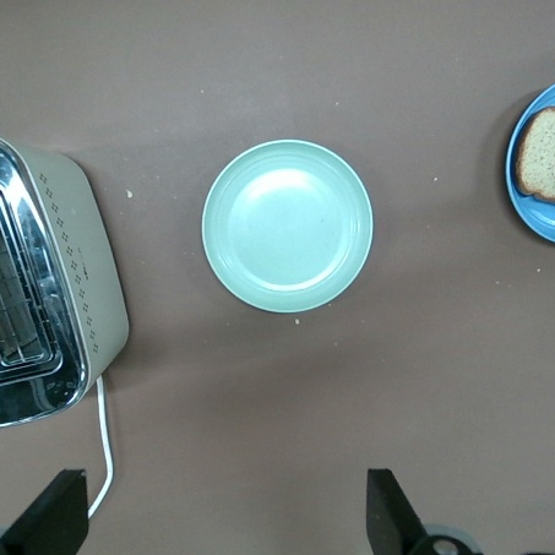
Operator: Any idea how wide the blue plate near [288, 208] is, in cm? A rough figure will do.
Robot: 20
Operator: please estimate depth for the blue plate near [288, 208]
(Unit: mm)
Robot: 564
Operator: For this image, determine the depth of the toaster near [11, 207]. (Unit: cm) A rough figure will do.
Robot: 38
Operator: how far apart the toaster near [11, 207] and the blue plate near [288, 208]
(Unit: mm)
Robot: 300
